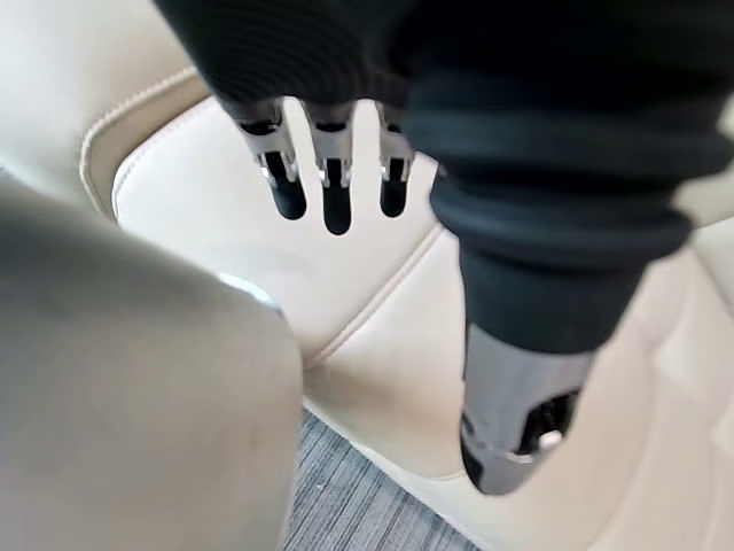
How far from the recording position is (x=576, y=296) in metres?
0.053

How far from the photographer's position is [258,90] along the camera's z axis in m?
0.072

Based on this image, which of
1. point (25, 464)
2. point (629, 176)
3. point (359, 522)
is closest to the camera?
point (629, 176)

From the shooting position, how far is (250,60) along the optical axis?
63mm

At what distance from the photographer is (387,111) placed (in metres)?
0.073

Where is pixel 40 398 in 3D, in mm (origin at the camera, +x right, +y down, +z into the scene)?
(-108, 37, 110)

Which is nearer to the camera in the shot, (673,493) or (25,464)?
(25,464)

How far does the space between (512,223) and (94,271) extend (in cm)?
15.2

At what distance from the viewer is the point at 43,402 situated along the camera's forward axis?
0.110 metres

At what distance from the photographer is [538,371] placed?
61 mm

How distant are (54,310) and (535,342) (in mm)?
150

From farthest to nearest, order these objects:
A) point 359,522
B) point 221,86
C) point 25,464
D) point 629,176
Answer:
point 359,522
point 25,464
point 221,86
point 629,176

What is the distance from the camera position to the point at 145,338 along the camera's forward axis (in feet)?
0.442

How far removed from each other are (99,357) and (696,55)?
0.548 ft

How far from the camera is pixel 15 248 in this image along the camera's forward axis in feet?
0.382

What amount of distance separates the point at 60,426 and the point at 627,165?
0.533ft

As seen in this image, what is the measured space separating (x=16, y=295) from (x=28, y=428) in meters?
0.043

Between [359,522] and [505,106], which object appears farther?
[359,522]

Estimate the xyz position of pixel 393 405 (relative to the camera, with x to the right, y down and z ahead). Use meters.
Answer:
(0.013, 0.092, 0.261)

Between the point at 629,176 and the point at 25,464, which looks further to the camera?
the point at 25,464

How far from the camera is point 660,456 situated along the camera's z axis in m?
0.367

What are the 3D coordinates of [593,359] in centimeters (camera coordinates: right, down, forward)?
(4.0, 1.4, 6.3)

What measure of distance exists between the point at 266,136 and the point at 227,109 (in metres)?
0.023
